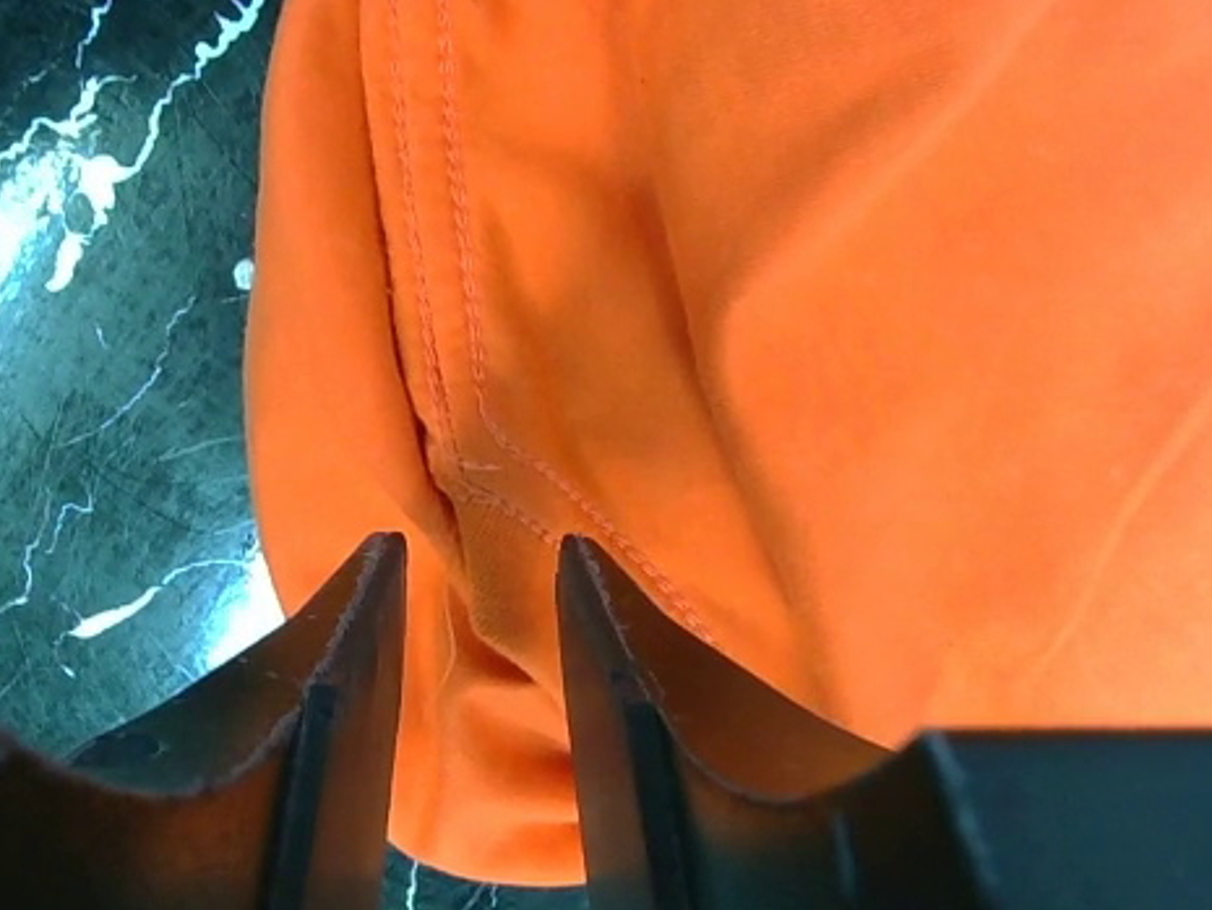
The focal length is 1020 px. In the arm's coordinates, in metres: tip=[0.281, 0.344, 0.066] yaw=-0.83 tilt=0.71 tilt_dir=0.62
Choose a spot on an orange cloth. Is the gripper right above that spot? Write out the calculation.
Orange cloth: pixel (783, 196)
Spot straight below the gripper: (472, 543)
Error right in the image ~ 0.043 m
Error up in the image ~ 0.051 m
Image right, in the arm's axes = (cos(yaw), sin(yaw)) = (cos(-0.83), sin(-0.83)) = (0.675, -0.738)
Image up, in the arm's axes = (-sin(yaw), cos(yaw)) = (0.738, 0.675)
Move = error right * image right + error up * image up = 0.043 * (0.675, -0.738) + 0.051 * (0.738, 0.675) = (0.067, 0.003) m
Goal = tip + move = (0.281, 0.344) + (0.067, 0.003) = (0.348, 0.347) m
Distance to move = sqrt(0.067**2 + 0.003**2) = 0.067 m
Lined up (within 0.02 m)? 0.067 >= 0.02, so no
